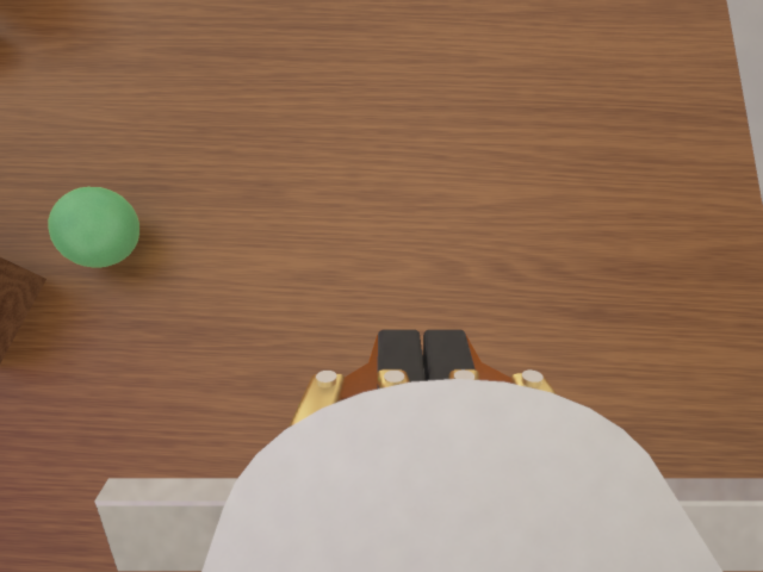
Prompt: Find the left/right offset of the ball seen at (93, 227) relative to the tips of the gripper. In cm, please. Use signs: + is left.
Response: +14.4

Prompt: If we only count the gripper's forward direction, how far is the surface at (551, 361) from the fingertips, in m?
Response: 0.095

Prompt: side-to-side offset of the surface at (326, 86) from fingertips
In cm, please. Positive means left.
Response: +4.3

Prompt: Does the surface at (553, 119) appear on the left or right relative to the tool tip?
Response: right

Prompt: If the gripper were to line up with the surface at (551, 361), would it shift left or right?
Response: right

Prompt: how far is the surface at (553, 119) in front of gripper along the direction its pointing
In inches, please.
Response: 7.3

